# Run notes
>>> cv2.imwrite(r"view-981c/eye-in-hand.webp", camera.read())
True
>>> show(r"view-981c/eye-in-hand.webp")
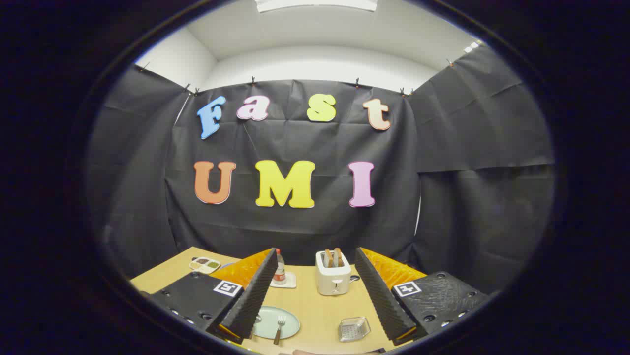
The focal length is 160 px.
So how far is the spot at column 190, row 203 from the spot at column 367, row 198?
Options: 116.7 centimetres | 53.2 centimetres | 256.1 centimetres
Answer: 116.7 centimetres
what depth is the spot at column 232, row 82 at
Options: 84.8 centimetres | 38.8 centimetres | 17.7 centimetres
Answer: 84.8 centimetres
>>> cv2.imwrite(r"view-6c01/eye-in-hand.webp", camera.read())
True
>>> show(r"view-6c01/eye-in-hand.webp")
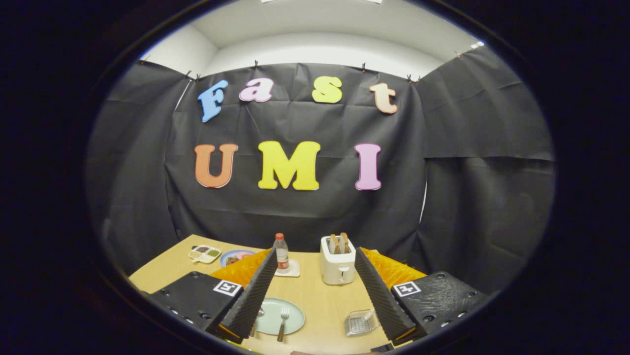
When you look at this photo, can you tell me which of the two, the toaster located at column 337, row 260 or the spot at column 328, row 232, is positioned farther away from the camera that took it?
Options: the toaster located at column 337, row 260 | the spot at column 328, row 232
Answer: the spot at column 328, row 232
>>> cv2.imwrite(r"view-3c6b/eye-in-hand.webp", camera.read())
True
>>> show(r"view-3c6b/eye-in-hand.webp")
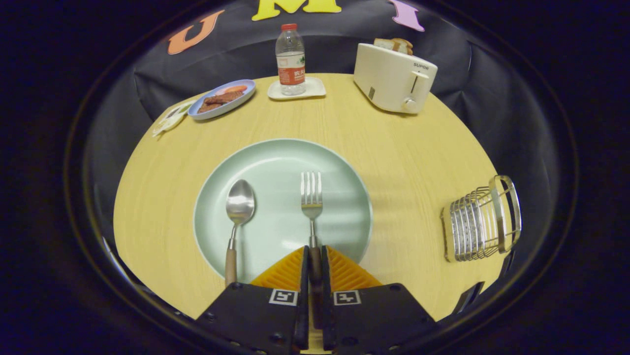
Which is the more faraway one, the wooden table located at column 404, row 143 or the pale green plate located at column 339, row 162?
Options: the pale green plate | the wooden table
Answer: the wooden table
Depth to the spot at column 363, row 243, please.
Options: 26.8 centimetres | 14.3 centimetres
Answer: 14.3 centimetres
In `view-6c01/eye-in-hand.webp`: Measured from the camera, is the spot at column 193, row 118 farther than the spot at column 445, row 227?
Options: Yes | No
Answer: Yes
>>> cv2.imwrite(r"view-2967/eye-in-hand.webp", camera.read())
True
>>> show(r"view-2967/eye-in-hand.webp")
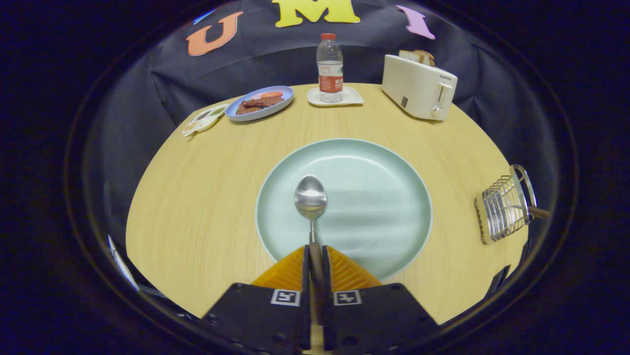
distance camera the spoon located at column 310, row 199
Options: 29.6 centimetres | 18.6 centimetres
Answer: 18.6 centimetres
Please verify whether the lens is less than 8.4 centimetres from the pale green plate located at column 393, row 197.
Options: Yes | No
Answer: No
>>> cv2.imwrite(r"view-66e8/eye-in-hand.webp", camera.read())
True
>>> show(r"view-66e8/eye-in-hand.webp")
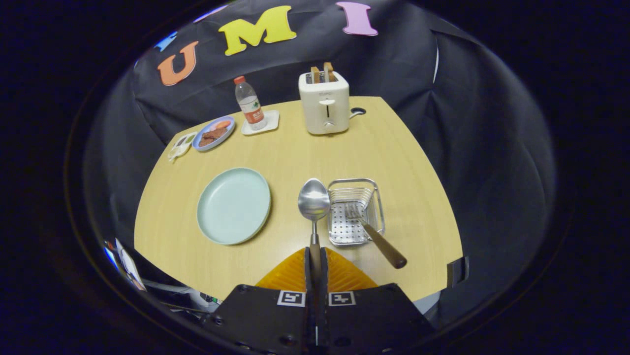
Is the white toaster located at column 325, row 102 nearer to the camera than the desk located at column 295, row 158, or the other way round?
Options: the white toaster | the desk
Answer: the white toaster
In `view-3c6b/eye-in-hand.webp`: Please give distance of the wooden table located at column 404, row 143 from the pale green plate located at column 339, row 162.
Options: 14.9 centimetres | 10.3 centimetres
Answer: 14.9 centimetres
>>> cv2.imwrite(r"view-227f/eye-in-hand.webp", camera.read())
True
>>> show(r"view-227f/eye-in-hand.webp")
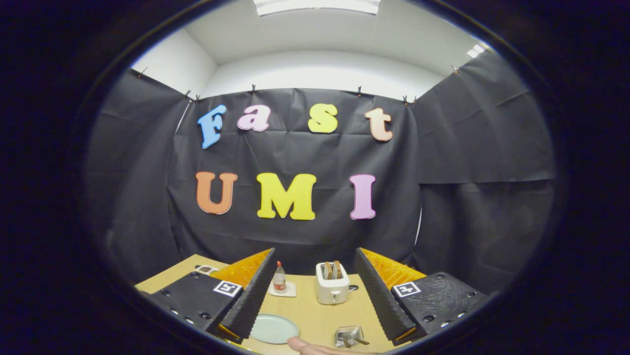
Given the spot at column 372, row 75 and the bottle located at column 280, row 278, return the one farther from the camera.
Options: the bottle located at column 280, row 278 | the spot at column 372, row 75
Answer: the spot at column 372, row 75
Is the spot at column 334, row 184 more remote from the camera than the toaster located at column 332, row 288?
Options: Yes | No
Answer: Yes
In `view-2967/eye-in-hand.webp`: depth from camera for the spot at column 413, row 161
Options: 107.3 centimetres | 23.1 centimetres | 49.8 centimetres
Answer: 23.1 centimetres
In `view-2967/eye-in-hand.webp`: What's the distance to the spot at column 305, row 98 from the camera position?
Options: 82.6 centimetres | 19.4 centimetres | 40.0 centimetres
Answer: 40.0 centimetres
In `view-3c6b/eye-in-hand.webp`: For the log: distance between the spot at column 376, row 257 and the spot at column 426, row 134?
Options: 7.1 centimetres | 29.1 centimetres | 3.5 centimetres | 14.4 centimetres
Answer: 29.1 centimetres
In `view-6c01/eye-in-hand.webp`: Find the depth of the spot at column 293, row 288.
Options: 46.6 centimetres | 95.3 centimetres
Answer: 46.6 centimetres
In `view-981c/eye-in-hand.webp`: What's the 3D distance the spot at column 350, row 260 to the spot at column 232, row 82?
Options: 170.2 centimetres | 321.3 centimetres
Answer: 170.2 centimetres
